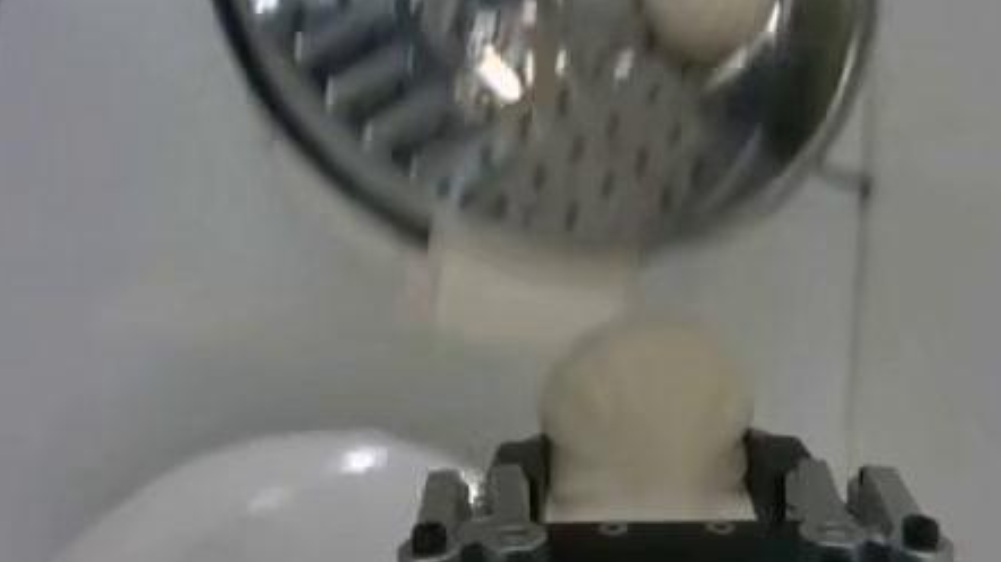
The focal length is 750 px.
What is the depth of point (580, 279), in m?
0.302
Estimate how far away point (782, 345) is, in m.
0.578
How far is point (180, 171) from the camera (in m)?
0.429
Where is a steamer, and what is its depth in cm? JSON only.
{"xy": [544, 35], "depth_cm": 36.4}
